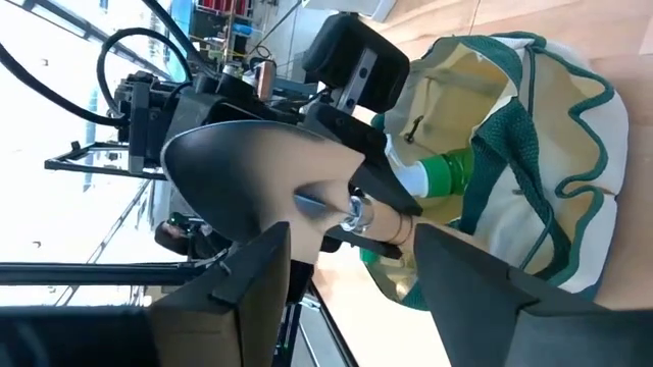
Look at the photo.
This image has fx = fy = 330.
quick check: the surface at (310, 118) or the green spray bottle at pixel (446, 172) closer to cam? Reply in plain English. The closer one is the surface at (310, 118).
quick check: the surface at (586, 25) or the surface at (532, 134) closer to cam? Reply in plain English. The closer one is the surface at (532, 134).
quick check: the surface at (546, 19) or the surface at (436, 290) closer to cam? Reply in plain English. The closer one is the surface at (436, 290).
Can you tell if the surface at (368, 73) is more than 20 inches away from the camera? No
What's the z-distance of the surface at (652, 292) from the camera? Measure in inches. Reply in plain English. I'd say 8.1 inches.
